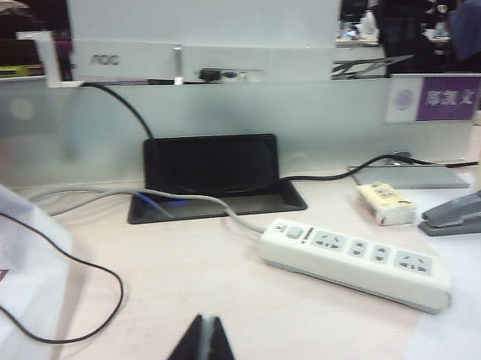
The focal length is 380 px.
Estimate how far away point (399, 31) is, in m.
2.547
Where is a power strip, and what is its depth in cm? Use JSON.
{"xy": [408, 277], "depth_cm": 37.2}
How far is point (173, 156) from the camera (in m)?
0.625
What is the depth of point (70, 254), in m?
0.412
